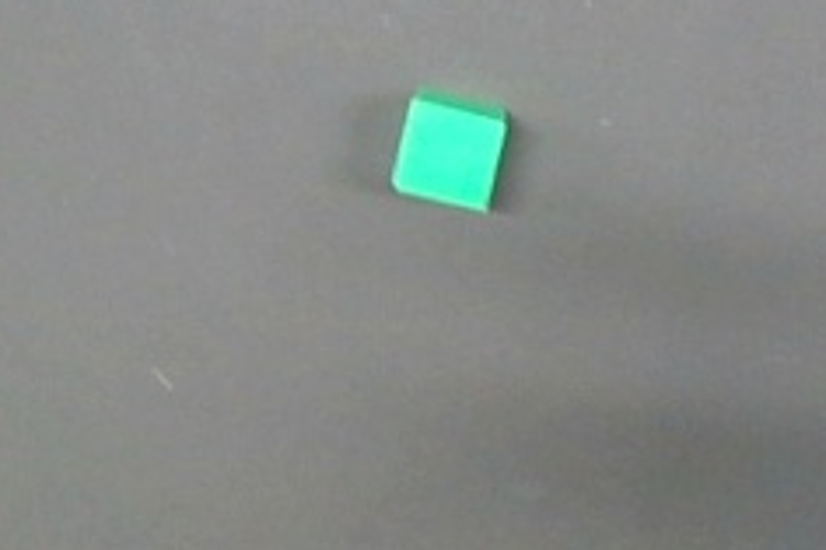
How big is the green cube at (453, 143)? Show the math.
Real size: about 4.4 cm
Opposite edges: (438, 205), (465, 96)
Size in pixels = sqrt((465 - 438)^2 + (205 - 96)^2) = 112 px
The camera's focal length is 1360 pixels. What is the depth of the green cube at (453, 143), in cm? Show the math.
Distance = focal length * real size / size in pixels = 1360 * 4.4 / 112 = 53.4 cm
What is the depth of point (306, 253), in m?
0.557
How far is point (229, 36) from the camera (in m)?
0.538
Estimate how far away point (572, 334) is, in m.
0.565
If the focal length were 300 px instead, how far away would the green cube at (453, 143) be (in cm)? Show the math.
Distance = focal length * real size / size in pixels = 300 * 4.4 / 112 = 11.8 cm
